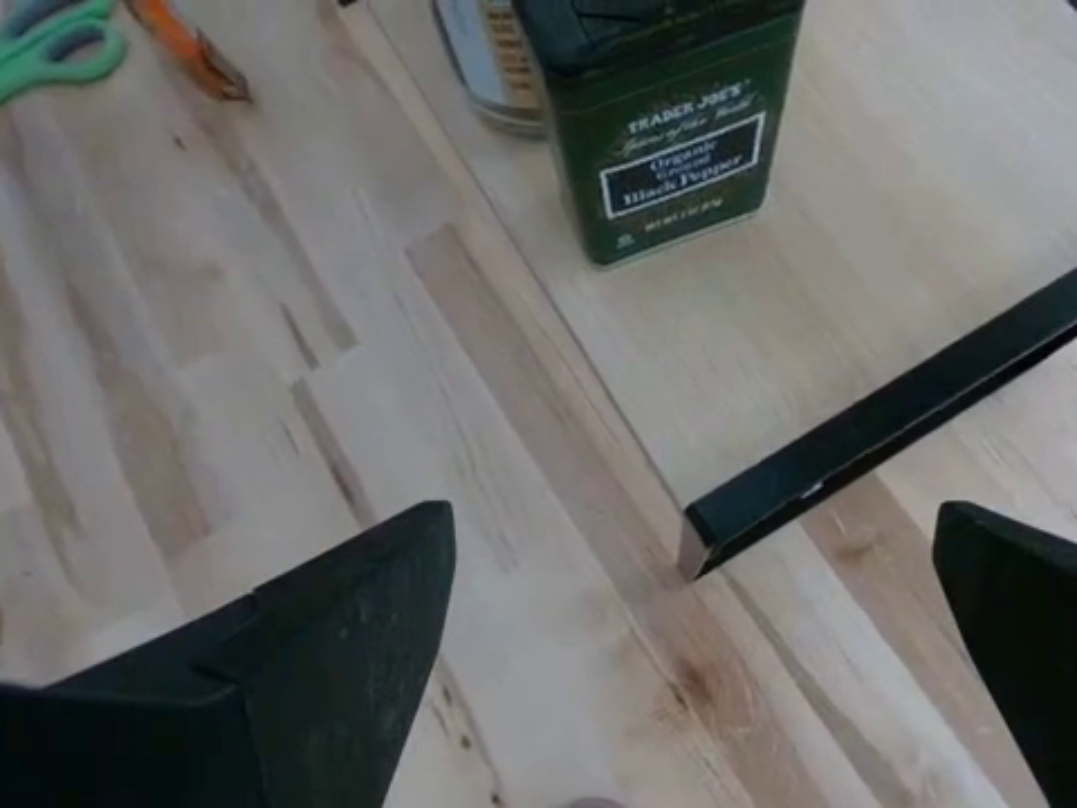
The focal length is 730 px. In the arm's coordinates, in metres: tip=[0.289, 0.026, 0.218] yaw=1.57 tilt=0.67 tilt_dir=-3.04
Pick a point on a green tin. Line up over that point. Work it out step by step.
Green tin: at (665, 70)
Where the gripper would land: (694, 601)
Gap right in the image: about -0.004 m
Gap up in the image: about 0.098 m
Image right, in the arm's axes = (cos(yaw), sin(yaw)) = (cos(1.57), sin(1.57)) = (0.001, 1.000)
Image up, in the arm's axes = (-sin(yaw), cos(yaw)) = (-1.000, 0.001)
Move = gap right * image right + gap up * image up = -0.004 * (0.001, 1.000) + 0.098 * (-1.000, 0.001) = (-0.098, -0.004) m
Target = tip + move = (0.289, 0.026) + (-0.098, -0.004) = (0.191, 0.022) m
Length of the move = sqrt((-0.098)^2 + (-0.004)^2) = 0.098 m
Lined up to begin with (within 0.02 m)? 0.098 >= 0.02, so no
